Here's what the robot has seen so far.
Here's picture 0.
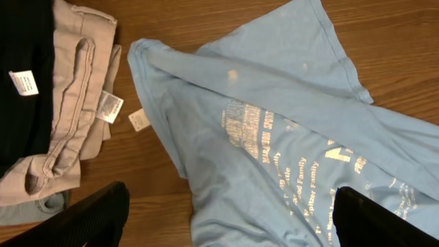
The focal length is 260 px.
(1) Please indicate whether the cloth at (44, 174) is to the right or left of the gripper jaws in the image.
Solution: Left.
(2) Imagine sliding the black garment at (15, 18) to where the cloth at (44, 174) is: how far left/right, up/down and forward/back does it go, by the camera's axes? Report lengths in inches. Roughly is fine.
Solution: Right: 1 in, down: 7 in, forward: 0 in.
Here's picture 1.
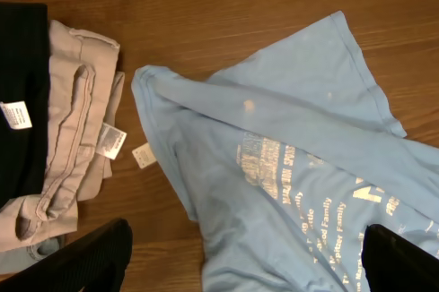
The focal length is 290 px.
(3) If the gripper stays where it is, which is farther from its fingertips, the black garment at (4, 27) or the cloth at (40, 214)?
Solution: The black garment.
